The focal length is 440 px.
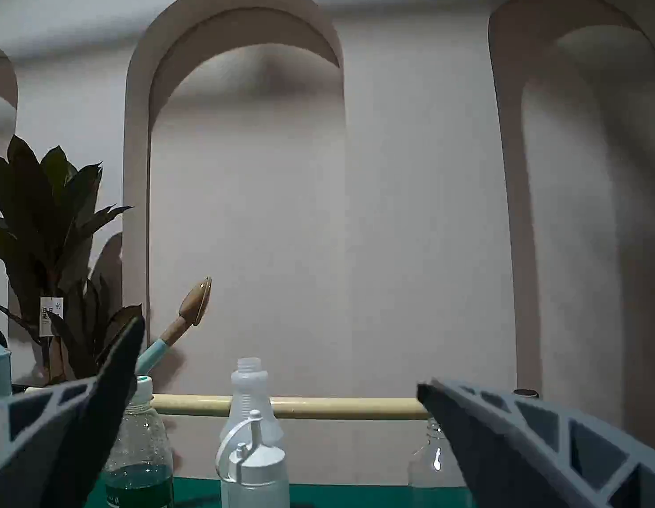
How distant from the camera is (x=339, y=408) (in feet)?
1.77

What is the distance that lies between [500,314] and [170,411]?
1109 millimetres

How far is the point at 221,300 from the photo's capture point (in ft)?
5.28

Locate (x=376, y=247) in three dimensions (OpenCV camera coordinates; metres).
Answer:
(0.162, -0.020, 1.412)

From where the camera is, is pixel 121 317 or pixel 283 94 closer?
pixel 121 317

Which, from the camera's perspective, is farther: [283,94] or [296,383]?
[283,94]

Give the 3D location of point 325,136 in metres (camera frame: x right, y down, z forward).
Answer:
(-0.003, -0.443, 1.640)

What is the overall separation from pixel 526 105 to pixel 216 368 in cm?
152.6

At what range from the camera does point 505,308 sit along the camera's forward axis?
1.37 m

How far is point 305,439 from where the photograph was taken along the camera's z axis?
1.46 meters

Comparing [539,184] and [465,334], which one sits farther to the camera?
[539,184]

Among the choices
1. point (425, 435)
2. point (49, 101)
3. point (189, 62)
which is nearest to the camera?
point (425, 435)

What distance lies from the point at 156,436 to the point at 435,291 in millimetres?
1143

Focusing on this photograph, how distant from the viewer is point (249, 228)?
162.7cm

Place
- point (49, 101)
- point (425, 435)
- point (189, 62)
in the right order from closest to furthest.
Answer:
1. point (425, 435)
2. point (49, 101)
3. point (189, 62)

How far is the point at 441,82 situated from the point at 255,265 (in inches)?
35.89

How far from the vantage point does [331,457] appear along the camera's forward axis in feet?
4.74

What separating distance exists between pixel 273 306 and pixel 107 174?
0.78 m

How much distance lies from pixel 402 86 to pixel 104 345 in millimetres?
1330

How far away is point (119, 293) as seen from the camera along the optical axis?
1.43m

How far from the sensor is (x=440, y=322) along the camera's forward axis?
1382 millimetres

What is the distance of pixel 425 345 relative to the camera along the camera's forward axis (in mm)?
1378

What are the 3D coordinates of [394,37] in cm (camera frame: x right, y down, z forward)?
(23.7, -74.3, 146.9)
